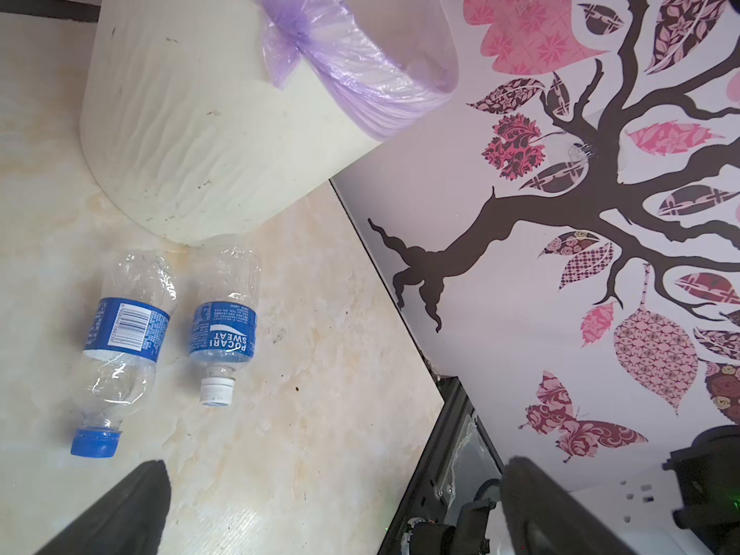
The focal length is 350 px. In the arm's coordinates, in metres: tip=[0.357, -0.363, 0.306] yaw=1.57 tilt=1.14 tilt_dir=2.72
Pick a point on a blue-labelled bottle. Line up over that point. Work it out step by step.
Blue-labelled bottle: pixel (114, 372)
Where the gripper would land: (86, 492)
Offset right in the picture ≈ -0.010 m (measured in the arm's xy plane; from this camera angle, the point appears right of the landing spot)
Offset up in the picture ≈ 0.080 m
Picture right, in the arm's axes = (cos(yaw), sin(yaw)) = (cos(1.57), sin(1.57)) = (0.001, 1.000)
Picture up, in the arm's axes = (-sin(yaw), cos(yaw)) = (-1.000, 0.001)
Move = offset right * picture right + offset up * picture up = -0.010 * (0.001, 1.000) + 0.080 * (-1.000, 0.001) = (-0.080, -0.010) m
Goal = tip + move = (0.357, -0.363) + (-0.080, -0.010) = (0.277, -0.373) m
Length of the move = sqrt((-0.080)^2 + (-0.010)^2) = 0.081 m
Lined up before the move (within 0.02 m)? 0.081 >= 0.02, so no
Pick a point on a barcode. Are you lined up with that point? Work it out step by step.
Barcode: pixel (128, 333)
Where the gripper would land: (86, 492)
Offset right in the picture ≈ -0.012 m (measured in the arm's xy plane; from this camera angle, the point appears right of the landing spot)
Offset up in the picture ≈ 0.105 m
Picture right, in the arm's axes = (cos(yaw), sin(yaw)) = (cos(1.57), sin(1.57)) = (0.001, 1.000)
Picture up, in the arm's axes = (-sin(yaw), cos(yaw)) = (-1.000, 0.001)
Move = offset right * picture right + offset up * picture up = -0.012 * (0.001, 1.000) + 0.105 * (-1.000, 0.001) = (-0.105, -0.012) m
Goal = tip + move = (0.357, -0.363) + (-0.105, -0.012) = (0.252, -0.375) m
Length of the move = sqrt((-0.105)^2 + (-0.012)^2) = 0.106 m
Lined up (within 0.02 m)? 0.106 >= 0.02, so no
